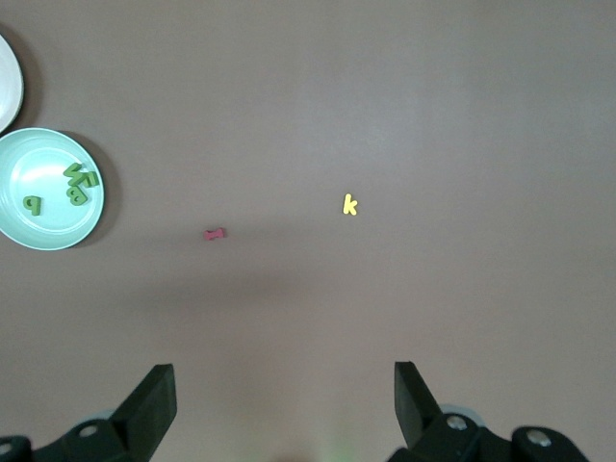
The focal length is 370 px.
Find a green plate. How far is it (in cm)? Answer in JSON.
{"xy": [52, 221], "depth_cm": 62.7}
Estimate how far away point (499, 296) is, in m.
0.66
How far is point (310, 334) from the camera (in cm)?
66.8
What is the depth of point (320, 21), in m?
0.58
